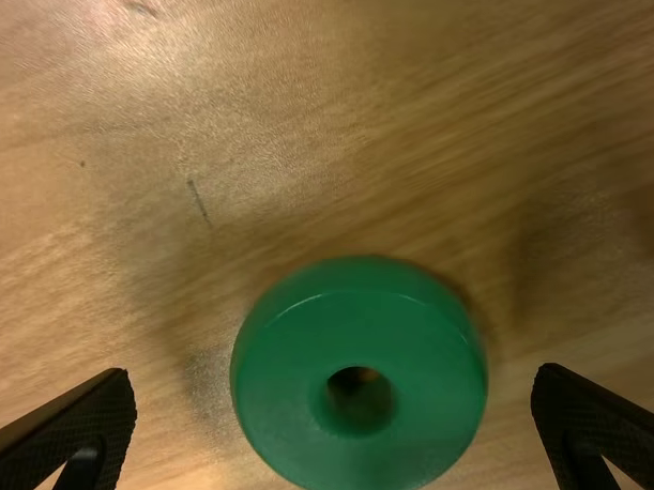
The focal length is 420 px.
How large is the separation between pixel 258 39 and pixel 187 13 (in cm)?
1.6

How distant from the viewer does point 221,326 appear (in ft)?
0.352

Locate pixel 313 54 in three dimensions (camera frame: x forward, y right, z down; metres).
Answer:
(0.088, -0.003, -0.041)

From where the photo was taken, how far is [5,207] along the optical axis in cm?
10.1

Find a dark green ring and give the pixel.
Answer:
[354,456]

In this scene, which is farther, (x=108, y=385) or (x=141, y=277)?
(x=141, y=277)

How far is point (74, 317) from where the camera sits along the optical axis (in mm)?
108

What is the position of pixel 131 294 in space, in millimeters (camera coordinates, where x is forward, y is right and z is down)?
(106, -50, 13)

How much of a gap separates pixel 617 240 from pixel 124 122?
0.117 metres

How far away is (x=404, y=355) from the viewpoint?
8.6 cm

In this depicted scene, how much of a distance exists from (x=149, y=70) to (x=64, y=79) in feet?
0.064

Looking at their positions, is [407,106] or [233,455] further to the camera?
[233,455]

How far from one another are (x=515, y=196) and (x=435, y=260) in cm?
2.3

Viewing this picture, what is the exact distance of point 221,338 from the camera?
0.356ft

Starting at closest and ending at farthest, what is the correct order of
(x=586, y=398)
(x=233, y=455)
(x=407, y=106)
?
(x=586, y=398) < (x=407, y=106) < (x=233, y=455)

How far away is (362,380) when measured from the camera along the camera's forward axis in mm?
102

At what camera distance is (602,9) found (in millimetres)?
84

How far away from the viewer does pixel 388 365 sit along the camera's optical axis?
0.087 metres
